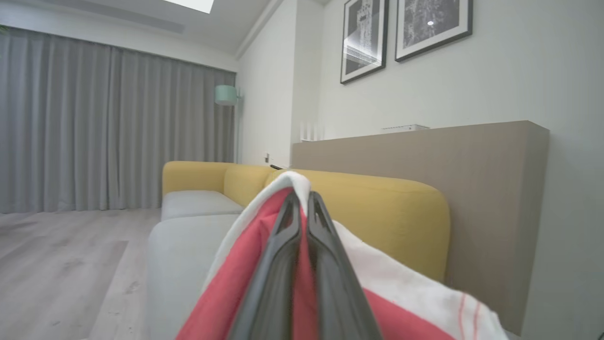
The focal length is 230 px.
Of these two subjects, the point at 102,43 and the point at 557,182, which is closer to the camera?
the point at 557,182

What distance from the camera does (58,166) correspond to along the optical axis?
8.264 feet

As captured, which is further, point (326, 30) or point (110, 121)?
point (110, 121)

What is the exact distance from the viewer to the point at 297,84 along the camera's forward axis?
192.3 cm

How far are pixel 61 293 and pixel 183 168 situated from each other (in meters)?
1.603

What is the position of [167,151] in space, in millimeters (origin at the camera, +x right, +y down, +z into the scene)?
(-1830, -392, 3093)

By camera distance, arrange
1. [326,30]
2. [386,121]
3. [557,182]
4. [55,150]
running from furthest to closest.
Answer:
[55,150]
[326,30]
[386,121]
[557,182]

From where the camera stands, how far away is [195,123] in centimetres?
325.0

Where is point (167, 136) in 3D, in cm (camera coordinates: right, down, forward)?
(-182.2, -60.3, 308.6)

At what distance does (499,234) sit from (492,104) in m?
0.584

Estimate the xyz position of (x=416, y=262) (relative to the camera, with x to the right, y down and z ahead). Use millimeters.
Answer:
(361, 259, 723)

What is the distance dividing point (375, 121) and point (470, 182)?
816 millimetres

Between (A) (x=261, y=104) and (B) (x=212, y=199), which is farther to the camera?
(A) (x=261, y=104)

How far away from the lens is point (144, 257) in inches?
61.46

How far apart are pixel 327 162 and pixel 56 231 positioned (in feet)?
7.930

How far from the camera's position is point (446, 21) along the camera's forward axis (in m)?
1.093

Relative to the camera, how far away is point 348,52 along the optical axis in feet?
5.513

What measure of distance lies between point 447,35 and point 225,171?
90.27 inches

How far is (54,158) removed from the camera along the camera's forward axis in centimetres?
249.5

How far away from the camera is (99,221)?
2.264m

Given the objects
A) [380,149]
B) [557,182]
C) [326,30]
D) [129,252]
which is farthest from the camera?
[326,30]

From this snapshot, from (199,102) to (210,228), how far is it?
106.68 inches

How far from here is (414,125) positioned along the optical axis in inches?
41.47
